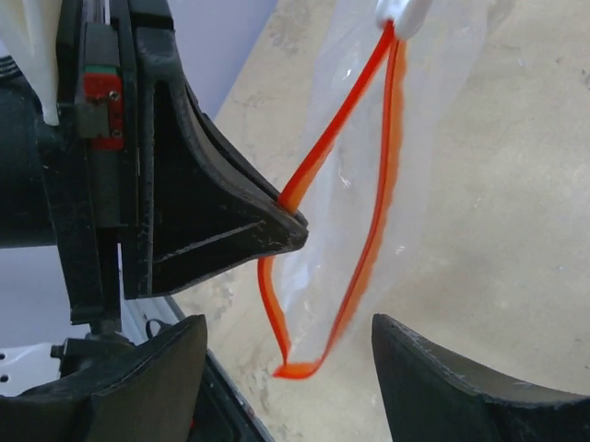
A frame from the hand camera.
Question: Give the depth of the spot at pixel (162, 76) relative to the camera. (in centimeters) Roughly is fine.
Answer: 10 cm.

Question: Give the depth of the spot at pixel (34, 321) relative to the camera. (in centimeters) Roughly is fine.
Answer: 61 cm.

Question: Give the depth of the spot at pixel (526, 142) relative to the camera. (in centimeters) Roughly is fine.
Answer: 29 cm.

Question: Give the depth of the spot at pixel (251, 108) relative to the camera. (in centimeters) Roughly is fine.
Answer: 57 cm.

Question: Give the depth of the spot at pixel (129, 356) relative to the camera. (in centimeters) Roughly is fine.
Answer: 10 cm.

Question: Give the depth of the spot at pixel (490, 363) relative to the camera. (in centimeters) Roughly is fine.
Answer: 26 cm.

